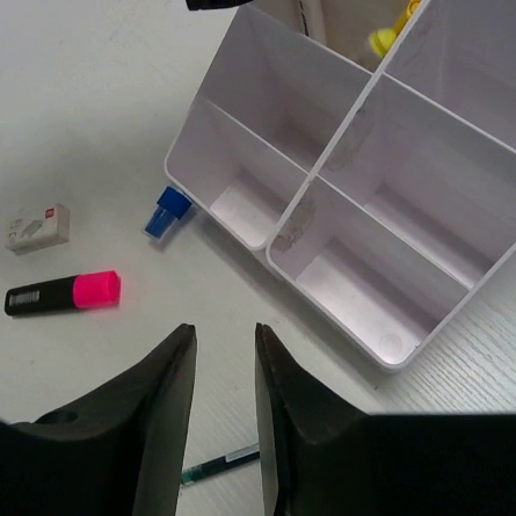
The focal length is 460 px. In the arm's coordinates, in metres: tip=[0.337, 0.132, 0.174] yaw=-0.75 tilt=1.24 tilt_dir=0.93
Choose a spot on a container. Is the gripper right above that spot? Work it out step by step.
Container: at (365, 99)
Spot straight below the gripper: (307, 388)
Error right in the image ≈ 0.053 m
Error up in the image ≈ 0.121 m
Image right, in the arm's axes = (cos(yaw), sin(yaw)) = (cos(-0.75), sin(-0.75)) = (0.732, -0.682)
Image up, in the arm's axes = (-sin(yaw), cos(yaw)) = (0.682, 0.732)
Move = error right × image right + error up × image up = 0.053 × (0.732, -0.682) + 0.121 × (0.682, 0.732) = (0.121, 0.052) m
Goal = tip + move = (0.337, 0.132) + (0.121, 0.052) = (0.458, 0.184) m
Length of the move = √(0.121² + 0.052²) = 0.132 m
Lined up (within 0.02 m)? 0.132 ≥ 0.02, so no
